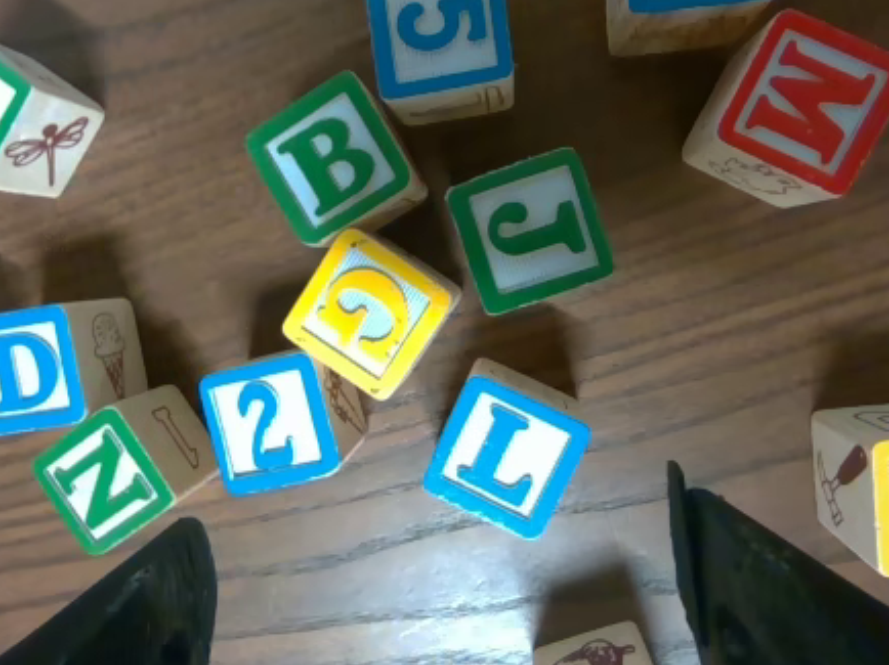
- Find the true width of the blue block at (x=261, y=397). Use inches.
- Roughly 1.2 inches.
- Hey, how wide's the yellow cube at (x=375, y=305) (inches)?
- The yellow cube at (x=375, y=305): about 1.2 inches.
